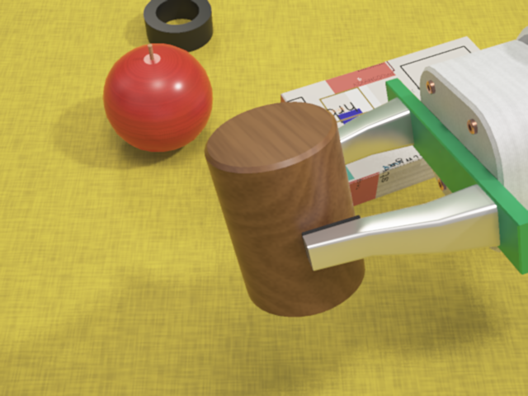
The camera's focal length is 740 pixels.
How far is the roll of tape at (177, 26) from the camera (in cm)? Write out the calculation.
Actual size ≈ 4.8 cm
Opposite edges: (145, 26), (212, 26)
Size in pixels = 212 - 145 = 67 px
Distance from the camera = focal length · actual size / size in pixels = 740 · 4.8 / 67 = 53.0 cm
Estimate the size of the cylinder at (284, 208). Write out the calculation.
Actual size ≈ 7.3 cm
Opposite edges: (264, 106), (306, 315)
Size in pixels = √((306 - 264)² + (315 - 106)²) = 213 px
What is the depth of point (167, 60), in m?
0.442
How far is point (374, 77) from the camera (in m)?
0.485
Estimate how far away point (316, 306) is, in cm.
25.3
